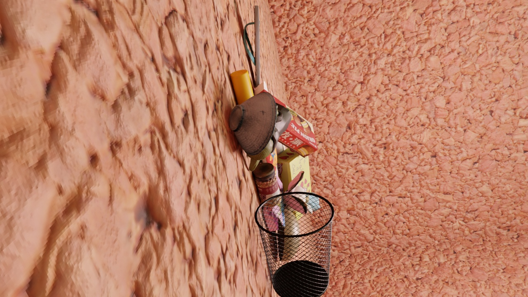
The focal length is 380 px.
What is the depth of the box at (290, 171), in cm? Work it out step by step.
Opposite edges: (286, 148), (285, 192)
Actual span: about 14.4 cm
Span in pixels = sqrt((286 - 285)^2 + (192 - 148)^2) = 44 px
Distance from the camera = focal length * actual span / span in pixels = 380 * 14.4 / 44 = 124.4 cm
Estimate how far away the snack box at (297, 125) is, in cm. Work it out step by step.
Opposite edges: (255, 91), (316, 141)
Actual span: about 24.0 cm
Span in pixels = sqrt((316 - 255)^2 + (141 - 91)^2) = 79 px
Distance from the camera = focal length * actual span / span in pixels = 380 * 24.0 / 79 = 115.4 cm
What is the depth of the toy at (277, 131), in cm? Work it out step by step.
Opposite edges: (287, 108), (250, 171)
Actual span: about 17.1 cm
Span in pixels = sqrt((287 - 250)^2 + (171 - 108)^2) = 73 px
Distance from the camera = focal length * actual span / span in pixels = 380 * 17.1 / 73 = 89.0 cm
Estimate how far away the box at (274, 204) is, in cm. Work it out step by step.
Opposite edges: (266, 162), (276, 232)
Actual span: about 20.3 cm
Span in pixels = sqrt((276 - 266)^2 + (232 - 162)^2) = 71 px
Distance from the camera = focal length * actual span / span in pixels = 380 * 20.3 / 71 = 108.6 cm
